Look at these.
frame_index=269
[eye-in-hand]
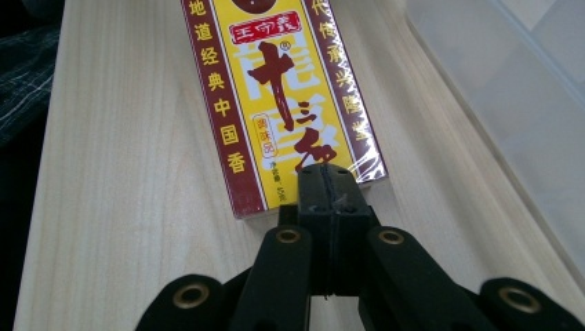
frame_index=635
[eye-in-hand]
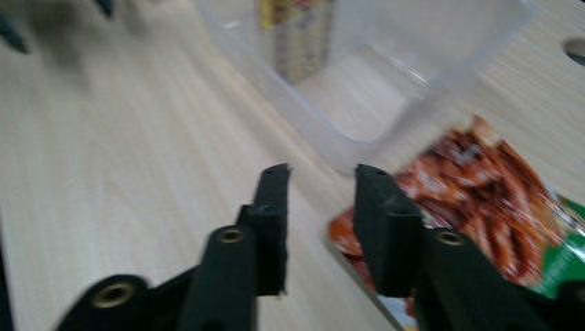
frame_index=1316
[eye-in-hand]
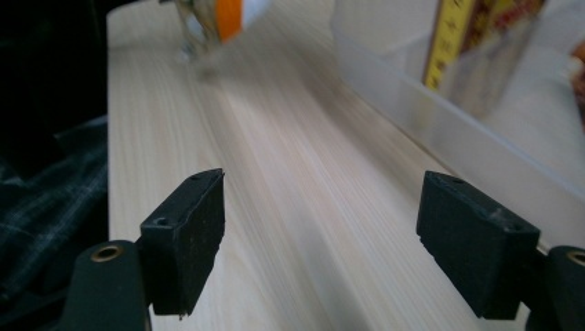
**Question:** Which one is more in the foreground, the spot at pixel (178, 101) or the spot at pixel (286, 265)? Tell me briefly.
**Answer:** The spot at pixel (286, 265) is closest.

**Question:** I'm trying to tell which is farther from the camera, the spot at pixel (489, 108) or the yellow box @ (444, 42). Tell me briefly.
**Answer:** It would be the spot at pixel (489, 108).

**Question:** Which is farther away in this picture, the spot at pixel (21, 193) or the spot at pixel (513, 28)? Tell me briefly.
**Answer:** Probably the spot at pixel (21, 193).

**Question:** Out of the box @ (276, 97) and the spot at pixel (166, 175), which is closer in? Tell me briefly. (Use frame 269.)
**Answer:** The box @ (276, 97), I think.

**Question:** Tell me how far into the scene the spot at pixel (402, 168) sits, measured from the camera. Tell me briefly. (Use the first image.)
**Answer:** 135mm, roughly.

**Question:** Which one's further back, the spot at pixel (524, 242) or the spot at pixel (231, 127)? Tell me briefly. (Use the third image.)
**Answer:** I think the spot at pixel (231, 127).

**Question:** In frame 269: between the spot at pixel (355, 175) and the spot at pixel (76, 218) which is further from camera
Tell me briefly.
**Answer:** The farther one is the spot at pixel (76, 218).

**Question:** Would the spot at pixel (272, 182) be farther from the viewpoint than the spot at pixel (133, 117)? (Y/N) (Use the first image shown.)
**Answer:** N

